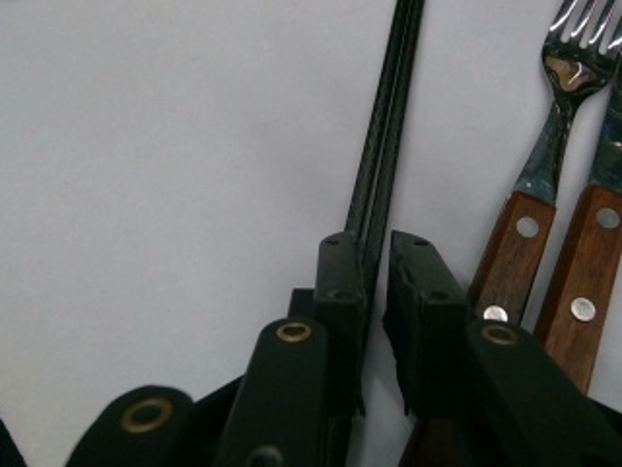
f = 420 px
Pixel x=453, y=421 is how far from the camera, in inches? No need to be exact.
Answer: 3 in
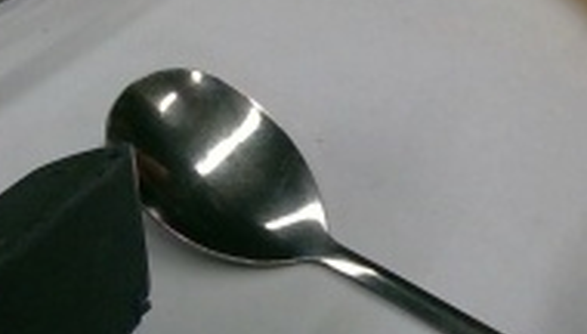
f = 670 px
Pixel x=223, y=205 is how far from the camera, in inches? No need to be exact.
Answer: 6 in
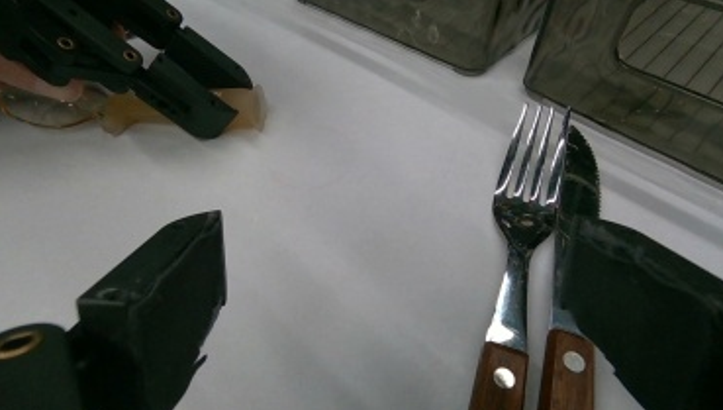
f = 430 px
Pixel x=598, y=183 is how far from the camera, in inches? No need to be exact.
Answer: 7 in
